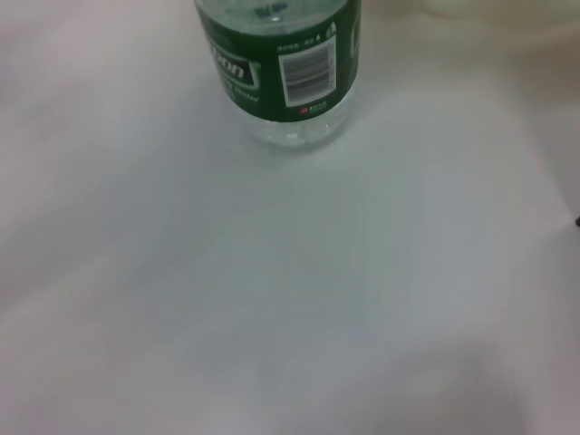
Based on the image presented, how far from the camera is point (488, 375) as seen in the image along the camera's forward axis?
20.5 cm

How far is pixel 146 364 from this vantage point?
21.4 cm

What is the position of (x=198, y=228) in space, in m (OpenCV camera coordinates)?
(-0.041, 0.004, 0.233)

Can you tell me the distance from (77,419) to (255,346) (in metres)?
0.071

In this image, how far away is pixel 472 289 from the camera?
0.217 metres

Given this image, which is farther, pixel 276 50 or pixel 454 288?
pixel 454 288

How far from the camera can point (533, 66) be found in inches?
9.94

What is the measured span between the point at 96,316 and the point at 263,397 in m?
0.075

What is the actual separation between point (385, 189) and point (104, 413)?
142 mm

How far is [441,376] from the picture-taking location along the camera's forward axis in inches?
8.12

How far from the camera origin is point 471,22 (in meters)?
0.262

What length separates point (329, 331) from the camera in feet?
0.704

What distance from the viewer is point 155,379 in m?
0.212

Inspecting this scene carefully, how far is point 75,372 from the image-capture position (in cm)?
21.5

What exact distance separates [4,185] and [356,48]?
16.5cm

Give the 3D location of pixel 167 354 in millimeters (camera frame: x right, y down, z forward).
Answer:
(-50, 53, 215)

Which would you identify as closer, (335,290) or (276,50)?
(276,50)

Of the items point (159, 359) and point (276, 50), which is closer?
point (276, 50)

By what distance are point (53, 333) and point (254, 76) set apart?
5.10 inches

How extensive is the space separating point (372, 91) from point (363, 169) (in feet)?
0.130

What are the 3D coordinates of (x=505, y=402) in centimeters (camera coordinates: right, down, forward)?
(7.6, 6.7, 20.2)
